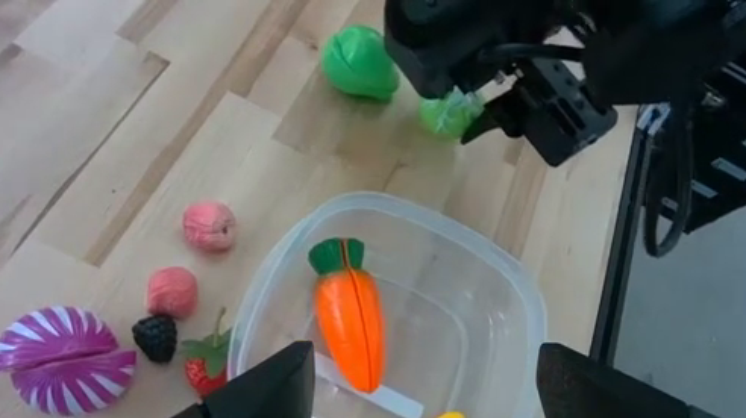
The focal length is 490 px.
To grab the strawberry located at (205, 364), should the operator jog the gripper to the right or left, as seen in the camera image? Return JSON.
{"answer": "left"}
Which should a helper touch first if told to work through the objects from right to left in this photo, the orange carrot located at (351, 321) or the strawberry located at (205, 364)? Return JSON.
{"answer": "the orange carrot"}
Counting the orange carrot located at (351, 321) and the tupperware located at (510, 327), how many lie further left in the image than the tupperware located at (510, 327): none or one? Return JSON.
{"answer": "one"}
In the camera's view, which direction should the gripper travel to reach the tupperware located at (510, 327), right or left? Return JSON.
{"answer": "right"}
